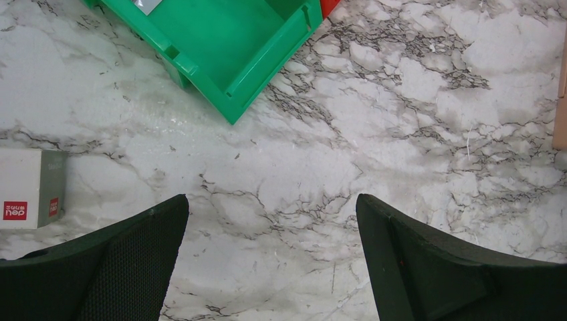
Input: Sideways adjustment for the white box at [32, 167]? No need to be exact.
Output: left 6 inches
Input: Estimate depth: the white box at [32, 167]. No need to be exact.
Output: 8 inches
